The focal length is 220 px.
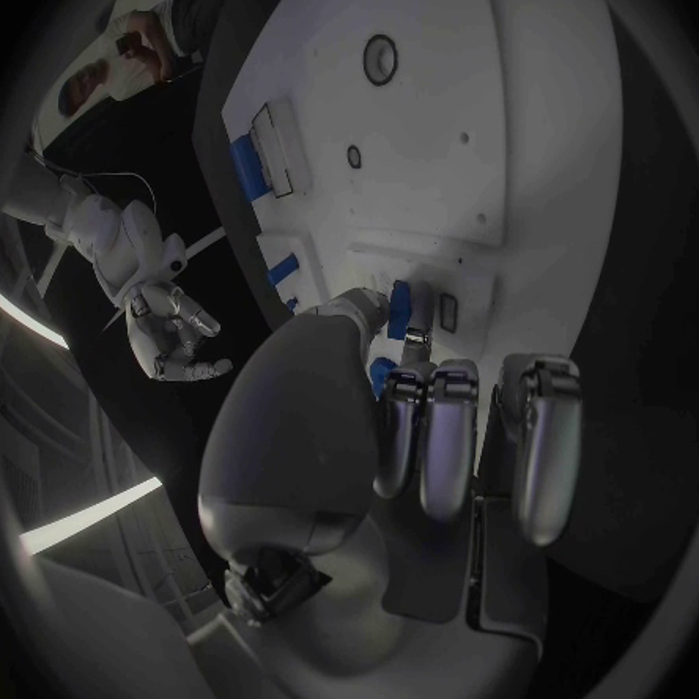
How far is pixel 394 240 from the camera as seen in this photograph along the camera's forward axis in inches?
5.44

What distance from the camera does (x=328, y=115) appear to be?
106 mm

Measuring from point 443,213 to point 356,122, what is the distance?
6.7 centimetres

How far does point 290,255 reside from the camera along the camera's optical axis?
0.231m

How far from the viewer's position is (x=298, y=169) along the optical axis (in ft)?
0.500

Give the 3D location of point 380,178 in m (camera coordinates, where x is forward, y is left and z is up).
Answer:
(0.110, -0.017, 0.081)

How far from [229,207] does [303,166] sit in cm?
34.2

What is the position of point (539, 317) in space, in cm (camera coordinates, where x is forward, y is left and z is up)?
(8.6, -10.2, 1.3)

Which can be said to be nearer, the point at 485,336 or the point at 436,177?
the point at 436,177

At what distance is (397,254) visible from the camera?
137 millimetres

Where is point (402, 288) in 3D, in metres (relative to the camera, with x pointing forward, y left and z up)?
(0.135, -0.034, 0.032)

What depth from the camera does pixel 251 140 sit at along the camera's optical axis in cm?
16.8

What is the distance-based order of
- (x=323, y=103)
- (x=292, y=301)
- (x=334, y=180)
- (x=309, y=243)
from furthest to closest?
(x=292, y=301) > (x=309, y=243) > (x=334, y=180) > (x=323, y=103)

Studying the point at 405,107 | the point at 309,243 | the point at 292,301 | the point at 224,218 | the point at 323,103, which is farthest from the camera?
the point at 224,218

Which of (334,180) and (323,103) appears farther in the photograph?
(334,180)

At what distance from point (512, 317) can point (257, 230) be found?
1.220 feet

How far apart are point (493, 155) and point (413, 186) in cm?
4.5

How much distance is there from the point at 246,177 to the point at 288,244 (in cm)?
7.8

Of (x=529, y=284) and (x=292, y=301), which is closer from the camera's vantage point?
(x=529, y=284)

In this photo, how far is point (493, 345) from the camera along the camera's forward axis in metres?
0.119

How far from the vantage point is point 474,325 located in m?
0.114

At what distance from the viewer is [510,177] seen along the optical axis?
65 millimetres

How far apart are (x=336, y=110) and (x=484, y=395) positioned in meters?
0.193
